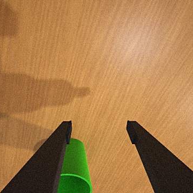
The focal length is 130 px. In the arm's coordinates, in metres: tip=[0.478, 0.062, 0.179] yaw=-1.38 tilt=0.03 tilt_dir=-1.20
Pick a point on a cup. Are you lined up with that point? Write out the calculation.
Cup: at (75, 168)
Spot straight below the gripper: (93, 89)
Gap right in the picture ≈ -0.029 m
Gap up in the picture ≈ -0.093 m
Picture right, in the arm's axes = (cos(yaw), sin(yaw)) = (cos(-1.38), sin(-1.38)) = (0.190, -0.982)
Picture up, in the arm's axes = (-sin(yaw), cos(yaw)) = (0.982, 0.190)
Move = gap right · picture right + gap up · picture up = -0.029 · (0.190, -0.982) + (-0.093) · (0.982, 0.190) = (-0.097, 0.011) m
Target = tip + move = (0.478, 0.062) + (-0.097, 0.011) = (0.381, 0.073) m
Distance to move = √((-0.097)² + 0.011²) = 0.098 m
Lined up (within 0.02 m)? 0.098 ≥ 0.02, so no
